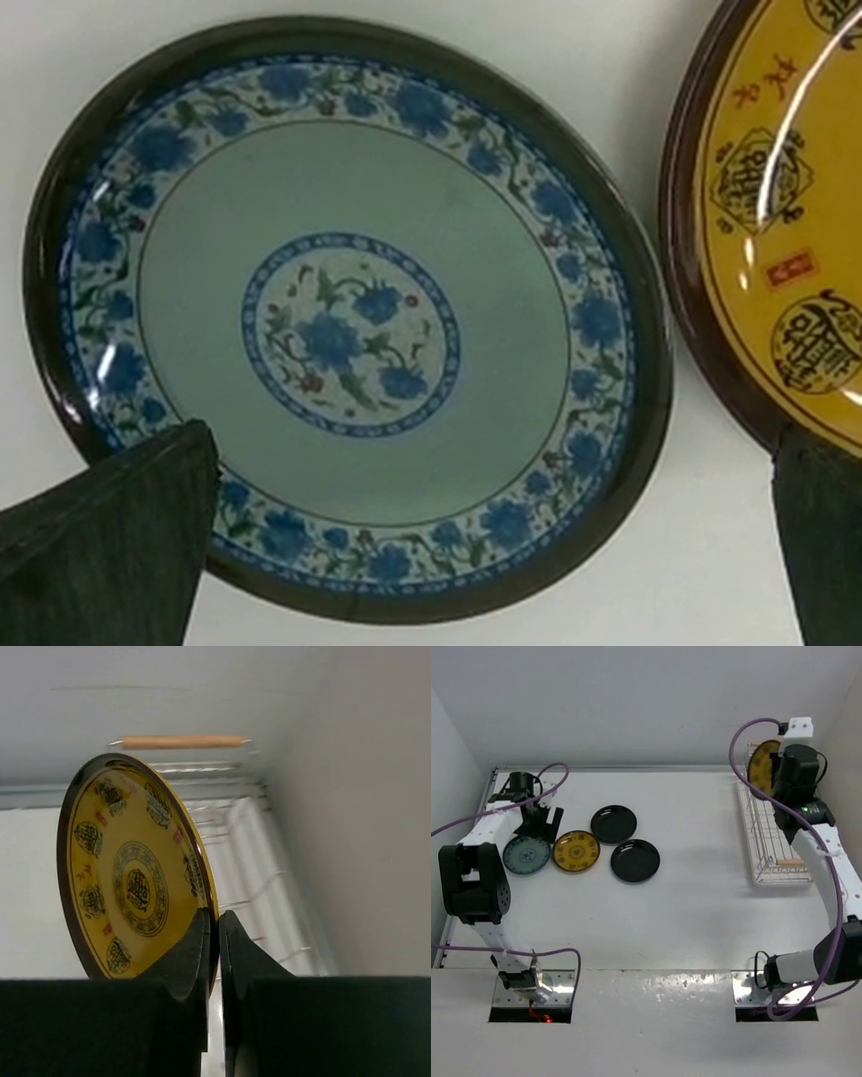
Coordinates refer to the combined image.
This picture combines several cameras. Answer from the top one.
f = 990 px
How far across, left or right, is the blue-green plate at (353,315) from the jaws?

left: 36 mm

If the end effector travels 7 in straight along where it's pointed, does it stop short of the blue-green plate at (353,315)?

no

